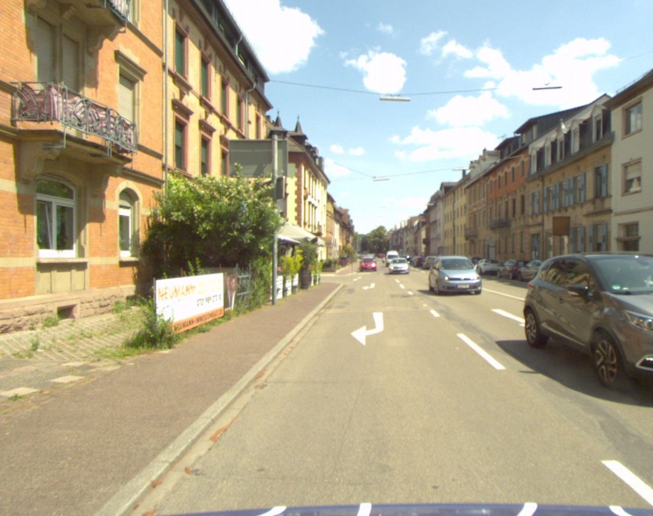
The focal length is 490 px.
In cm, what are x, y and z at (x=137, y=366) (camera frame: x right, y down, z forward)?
(-283, 166, 770)

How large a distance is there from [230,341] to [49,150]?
17.3ft

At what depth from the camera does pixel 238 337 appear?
1028 centimetres

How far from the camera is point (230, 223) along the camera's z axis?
48.3ft

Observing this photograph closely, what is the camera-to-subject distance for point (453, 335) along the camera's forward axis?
33.0 ft

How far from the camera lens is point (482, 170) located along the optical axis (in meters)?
58.2

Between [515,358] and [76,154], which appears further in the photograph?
[76,154]

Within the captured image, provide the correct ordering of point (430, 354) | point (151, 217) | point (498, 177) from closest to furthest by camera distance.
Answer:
point (430, 354) → point (151, 217) → point (498, 177)

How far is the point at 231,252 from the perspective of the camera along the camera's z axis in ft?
49.5

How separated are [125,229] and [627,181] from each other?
23.9 metres

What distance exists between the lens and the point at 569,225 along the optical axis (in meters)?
31.6

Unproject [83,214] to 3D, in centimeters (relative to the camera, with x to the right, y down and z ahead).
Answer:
(-586, -106, 1254)

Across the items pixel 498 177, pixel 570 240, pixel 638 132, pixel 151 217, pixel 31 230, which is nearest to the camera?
pixel 31 230

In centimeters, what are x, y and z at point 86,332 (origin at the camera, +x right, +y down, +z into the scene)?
(-508, 161, 1097)

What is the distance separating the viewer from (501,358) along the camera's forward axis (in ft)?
25.4

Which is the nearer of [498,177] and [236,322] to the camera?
[236,322]

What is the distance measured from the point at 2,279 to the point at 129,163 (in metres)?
4.27

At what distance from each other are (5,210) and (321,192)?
174ft

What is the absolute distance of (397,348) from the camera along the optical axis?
8.97 metres

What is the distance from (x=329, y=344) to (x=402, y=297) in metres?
10.8

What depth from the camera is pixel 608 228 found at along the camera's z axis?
26.1 metres

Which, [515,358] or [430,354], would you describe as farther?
[430,354]

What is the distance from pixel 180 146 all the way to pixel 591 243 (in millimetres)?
23665
